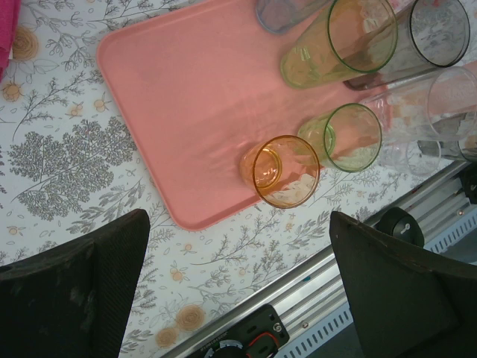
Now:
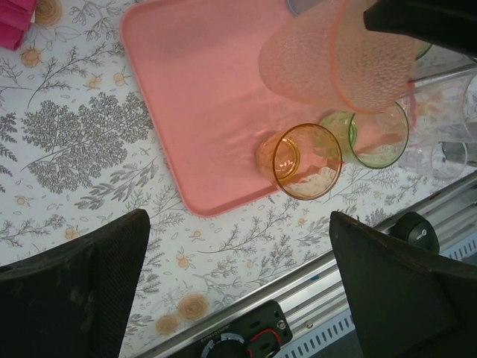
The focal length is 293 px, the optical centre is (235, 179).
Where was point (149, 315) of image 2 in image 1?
[148, 329]
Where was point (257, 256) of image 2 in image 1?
[248, 263]
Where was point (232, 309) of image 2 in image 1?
[228, 317]
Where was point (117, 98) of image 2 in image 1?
[99, 124]
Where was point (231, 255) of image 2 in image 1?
[223, 264]
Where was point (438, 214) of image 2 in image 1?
[421, 206]
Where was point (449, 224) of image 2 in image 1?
[432, 215]
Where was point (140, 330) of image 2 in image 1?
[140, 344]
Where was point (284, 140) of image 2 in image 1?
[265, 150]
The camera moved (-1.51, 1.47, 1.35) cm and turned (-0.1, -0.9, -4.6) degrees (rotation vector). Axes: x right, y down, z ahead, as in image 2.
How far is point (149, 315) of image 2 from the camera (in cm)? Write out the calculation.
Same point in image 1: (148, 329)
Lens distortion: small
Corrected for the turn = (148, 329) rotated by (0.1, 0.9, 4.6) degrees = (141, 320)
Shift in x = 141 - 149 = -8 px, too small to triangulate
Estimated depth ≈ 38.7 cm
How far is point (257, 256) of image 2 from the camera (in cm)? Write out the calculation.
Same point in image 1: (248, 263)
Lens distortion: small
Corrected for the turn = (248, 263) rotated by (0.1, 0.9, 4.6) degrees = (246, 263)
Shift in x = 246 - 257 = -11 px
Pixels from centre = 246 - 235 = 11 px
Depth = (focal length · move right - pixels from centre · move ahead) / shift = (293 · (-1.51) - 11 · 1.35) / (-11) = (-442.43 - 14.85) / (-11) = -457.28 / (-11) = 41.6 cm
